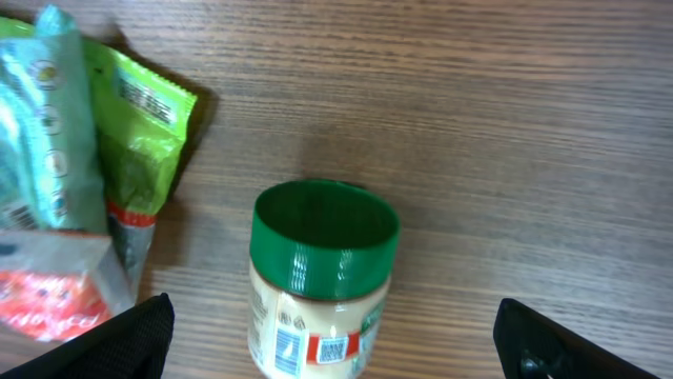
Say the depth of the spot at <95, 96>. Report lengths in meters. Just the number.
0.177
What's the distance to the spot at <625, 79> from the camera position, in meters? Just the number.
0.149
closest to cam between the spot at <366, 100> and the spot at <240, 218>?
spot at <366, 100>
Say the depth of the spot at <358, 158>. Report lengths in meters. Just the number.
0.178
